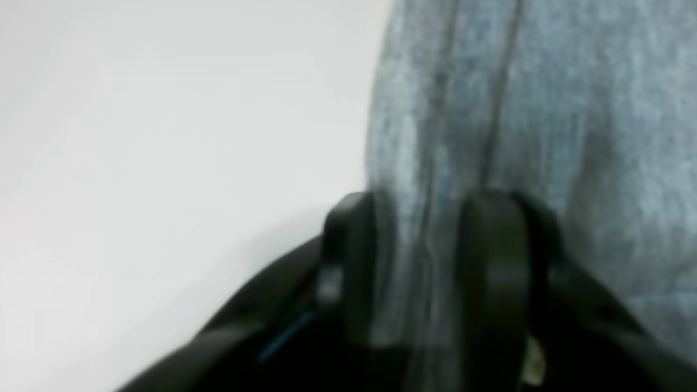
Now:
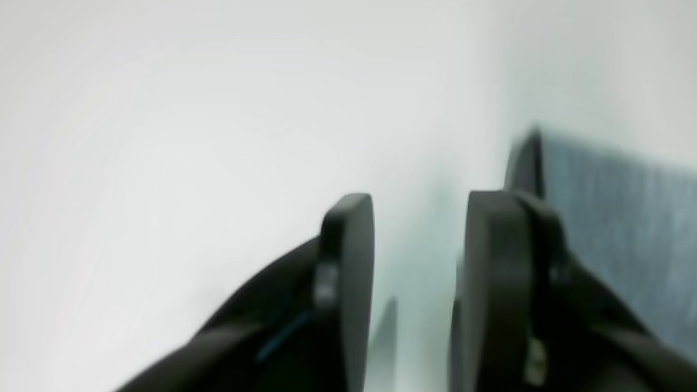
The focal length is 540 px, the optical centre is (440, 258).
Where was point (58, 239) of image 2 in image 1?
out of view
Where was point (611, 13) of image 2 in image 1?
out of view
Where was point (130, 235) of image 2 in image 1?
out of view
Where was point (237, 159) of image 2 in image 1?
out of view
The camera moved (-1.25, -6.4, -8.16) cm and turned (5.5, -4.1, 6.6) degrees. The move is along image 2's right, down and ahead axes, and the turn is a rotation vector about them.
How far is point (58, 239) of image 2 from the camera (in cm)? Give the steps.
Same point in image 1: out of view, so can't triangulate
Depth ≈ 17.7 cm
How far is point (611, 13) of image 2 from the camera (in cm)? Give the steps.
Same point in image 1: out of view, so can't triangulate
Depth ≈ 22.0 cm
